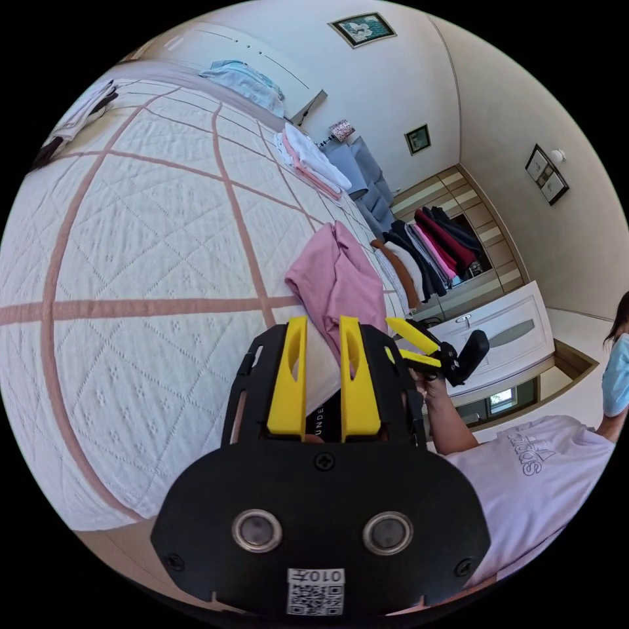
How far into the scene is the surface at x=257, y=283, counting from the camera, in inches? 7.3 inches
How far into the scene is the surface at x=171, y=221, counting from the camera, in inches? 4.8 inches
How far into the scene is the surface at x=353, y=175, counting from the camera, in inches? 66.0 inches
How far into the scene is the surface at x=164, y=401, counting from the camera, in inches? 3.3 inches
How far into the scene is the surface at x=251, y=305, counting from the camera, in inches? 6.7 inches
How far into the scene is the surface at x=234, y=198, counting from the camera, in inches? 7.9 inches
